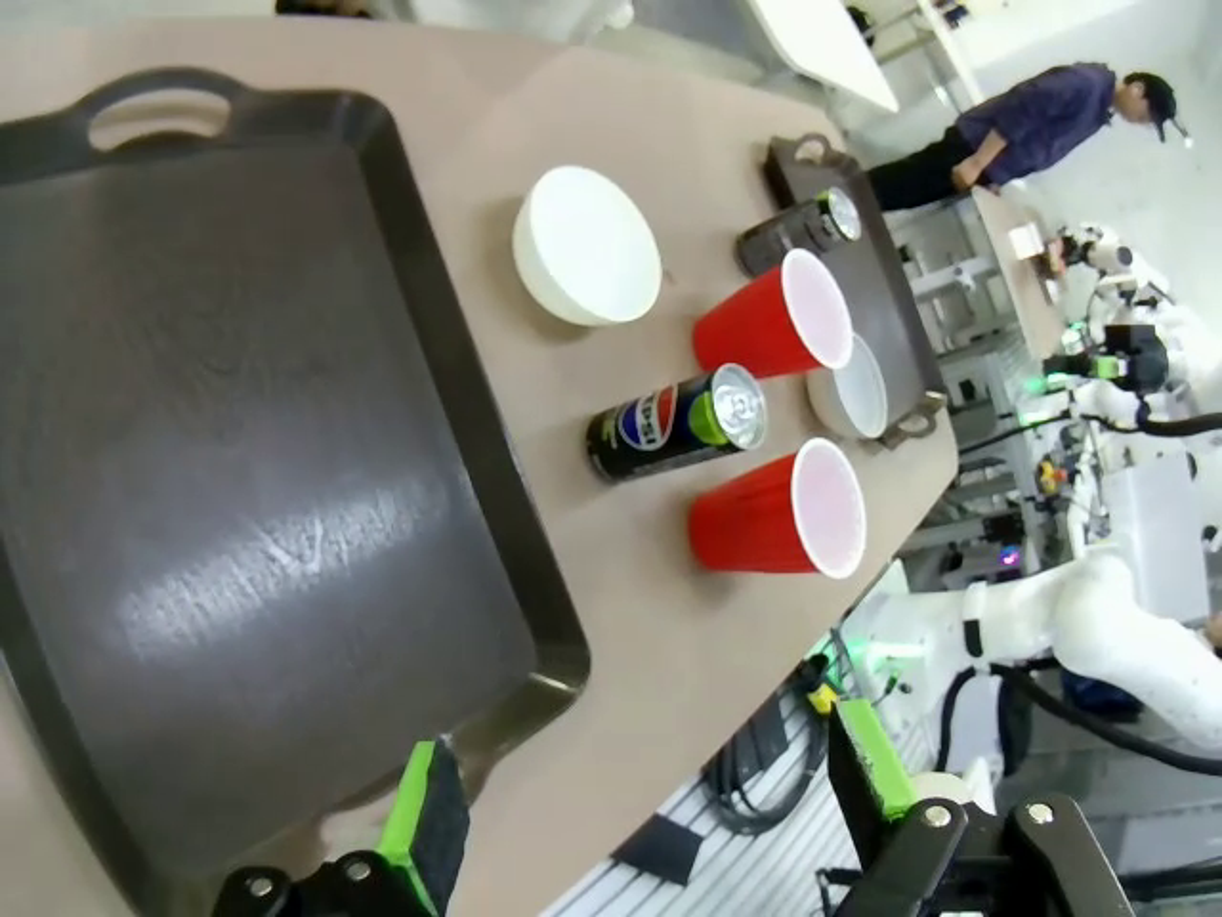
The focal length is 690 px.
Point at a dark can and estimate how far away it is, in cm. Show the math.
Pixel: (701, 419)
Edge pixels: (666, 388), (686, 465)
Apparent size = √((686 - 666)² + (465 - 388)²) = 80 px
Real size ≈ 4.9 cm
Distance = focal length × real size / apparent size = 690 × 4.9 / 80 = 42.3 cm
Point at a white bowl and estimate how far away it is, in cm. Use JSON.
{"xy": [587, 256], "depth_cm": 46.9}
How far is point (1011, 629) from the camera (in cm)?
77.6
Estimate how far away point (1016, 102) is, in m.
1.679
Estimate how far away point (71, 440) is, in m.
0.251
